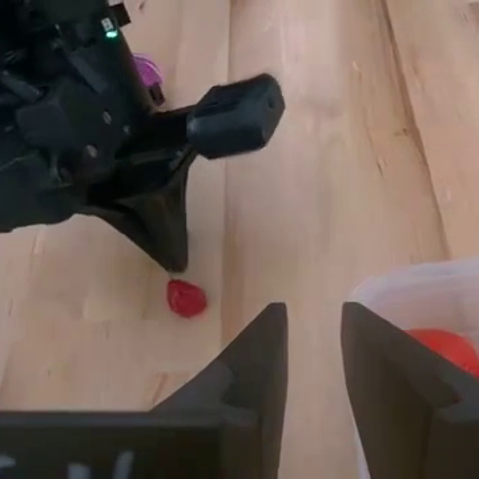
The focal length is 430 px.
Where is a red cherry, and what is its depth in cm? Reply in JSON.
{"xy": [185, 294], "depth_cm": 26.4}
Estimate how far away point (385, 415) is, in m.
0.078
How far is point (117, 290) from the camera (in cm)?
28.0
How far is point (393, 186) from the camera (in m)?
0.283
